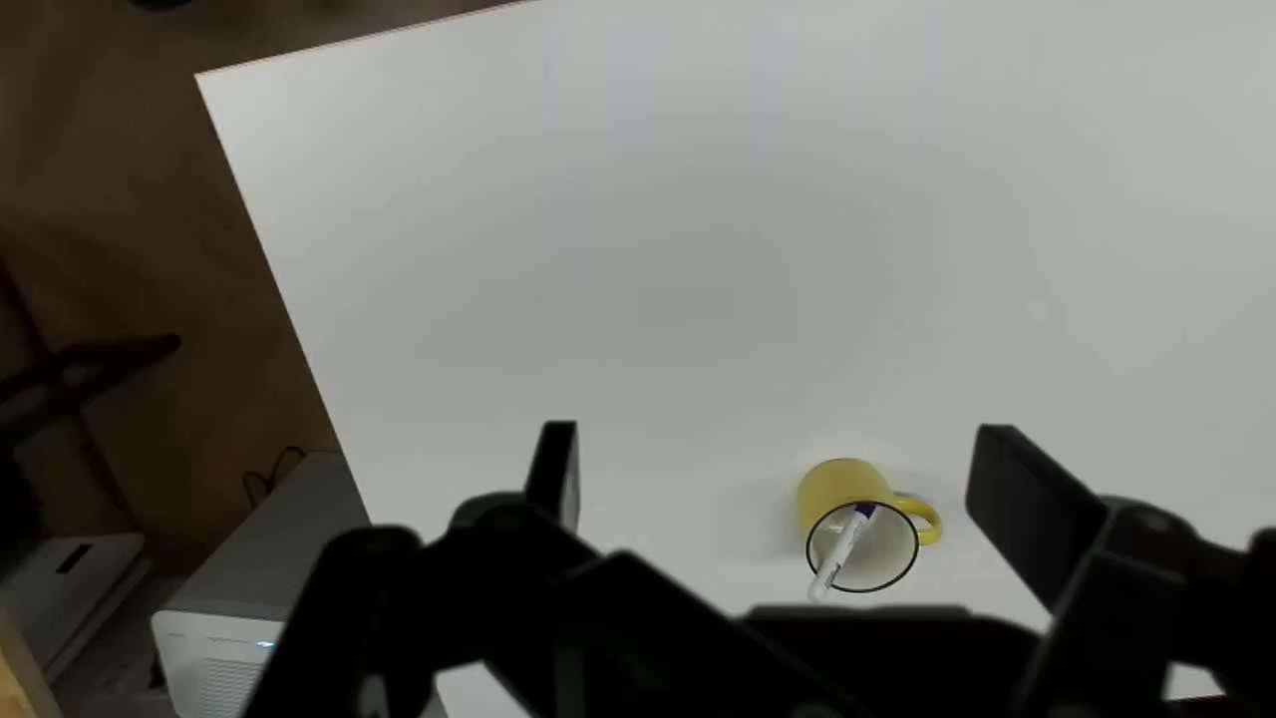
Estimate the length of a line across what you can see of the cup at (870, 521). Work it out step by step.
Actual span ≈ 11.3 cm
Edge pixels: (861, 461), (881, 589)
Span in the image = √((881 - 861)² + (589 - 461)²) = 130 px
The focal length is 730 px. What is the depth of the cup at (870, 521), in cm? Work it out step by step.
Depth = focal length · actual span / span in the image = 730 · 11.3 / 130 = 63.5 cm
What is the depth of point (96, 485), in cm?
185.0
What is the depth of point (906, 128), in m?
0.577
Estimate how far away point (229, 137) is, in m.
0.600
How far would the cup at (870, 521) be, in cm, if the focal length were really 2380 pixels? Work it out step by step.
Depth = focal length · actual span / span in the image = 2380 · 11.3 / 130 = 206.9 cm
